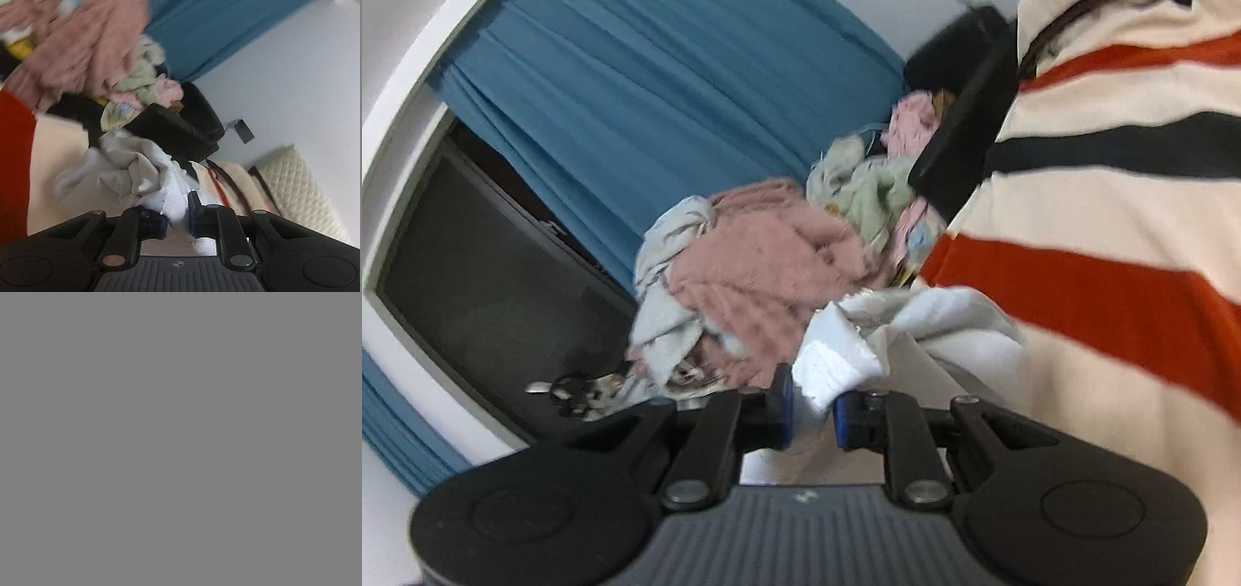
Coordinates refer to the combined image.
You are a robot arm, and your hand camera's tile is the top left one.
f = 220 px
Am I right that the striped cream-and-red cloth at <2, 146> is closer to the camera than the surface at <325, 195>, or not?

Yep

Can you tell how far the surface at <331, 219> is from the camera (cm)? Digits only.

99.3

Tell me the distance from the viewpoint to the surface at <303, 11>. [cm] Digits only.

146.1

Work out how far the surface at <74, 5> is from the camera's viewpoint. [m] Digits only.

0.604

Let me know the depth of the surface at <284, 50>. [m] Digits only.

1.494

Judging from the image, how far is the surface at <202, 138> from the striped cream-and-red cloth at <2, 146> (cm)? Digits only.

107.4

